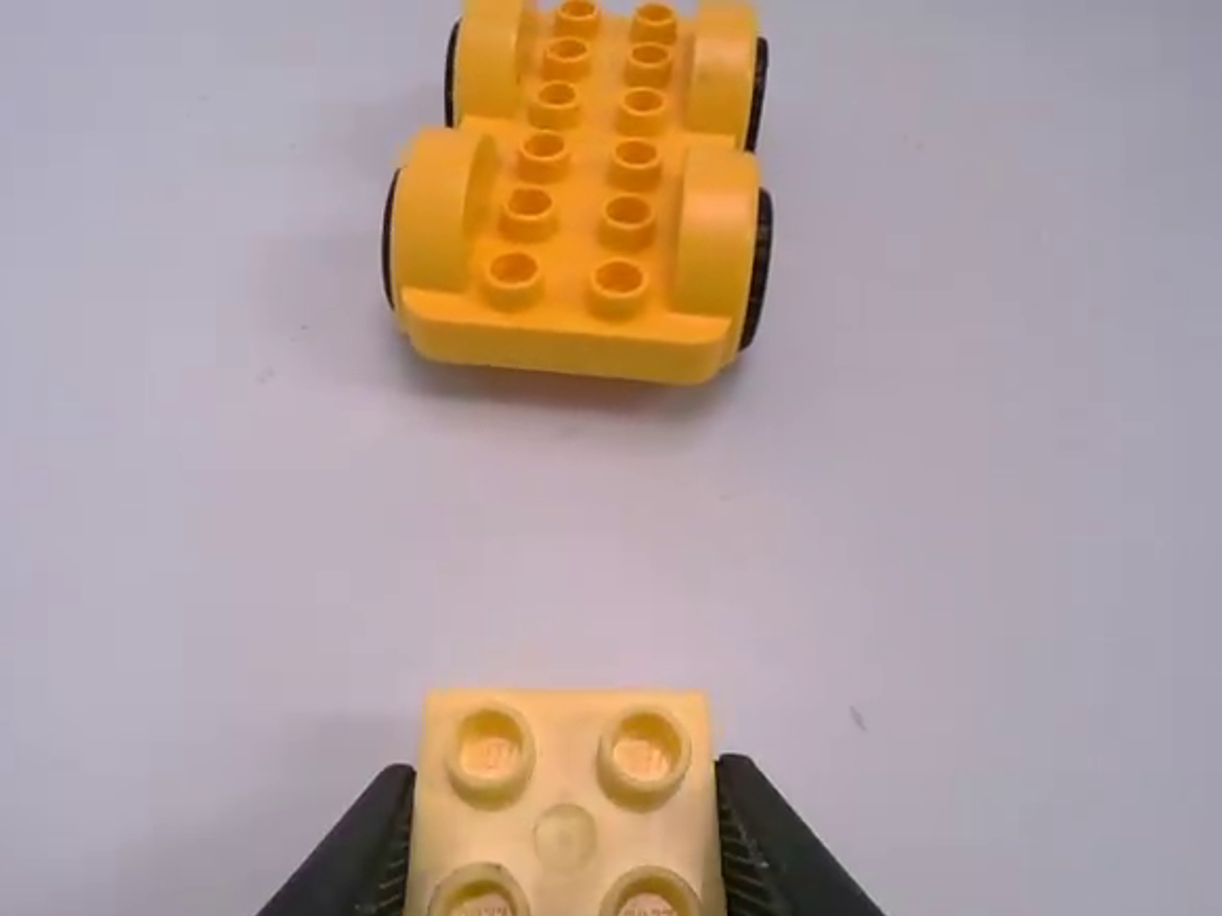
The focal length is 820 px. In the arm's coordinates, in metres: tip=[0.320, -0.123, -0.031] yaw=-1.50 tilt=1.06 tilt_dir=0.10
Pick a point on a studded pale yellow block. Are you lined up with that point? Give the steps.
Studded pale yellow block: at (562, 837)
Spot straight below the gripper: (573, 807)
Gap right in the image: about -0.001 m
Gap up in the image: about -0.005 m
Image right, in the arm's axes = (cos(yaw), sin(yaw)) = (cos(-1.50), sin(-1.50)) = (0.071, -0.997)
Image up, in the arm's axes = (-sin(yaw), cos(yaw)) = (0.997, 0.071)
Move = gap right * image right + gap up * image up = -0.001 * (0.071, -0.997) + (-0.005) * (0.997, 0.071) = (-0.005, 0.001) m
New position = tip + move = (0.320, -0.123) + (-0.005, 0.001) = (0.315, -0.122) m
Length of the move = sqrt((-0.005)^2 + 0.001^2) = 0.005 m
Lined up (within 0.02 m)? 0.005 < 0.02, so yes
